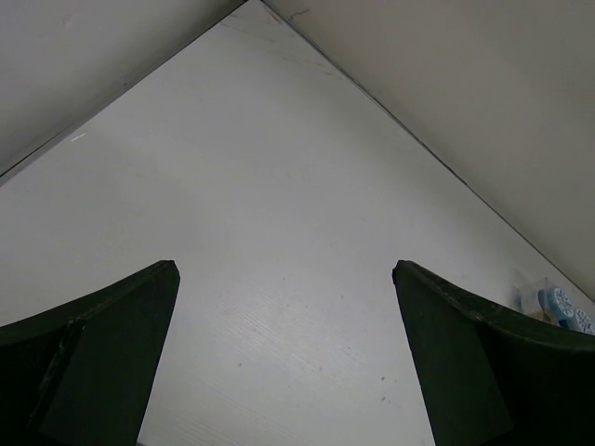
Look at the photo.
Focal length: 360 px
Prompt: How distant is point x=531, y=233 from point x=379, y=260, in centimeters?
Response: 48.3

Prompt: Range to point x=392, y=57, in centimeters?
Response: 69.5

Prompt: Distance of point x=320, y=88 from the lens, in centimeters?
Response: 68.2

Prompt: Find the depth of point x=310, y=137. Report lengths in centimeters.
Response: 62.5

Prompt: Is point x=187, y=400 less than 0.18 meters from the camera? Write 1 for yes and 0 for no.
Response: 0

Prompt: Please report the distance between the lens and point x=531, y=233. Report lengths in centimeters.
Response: 84.9

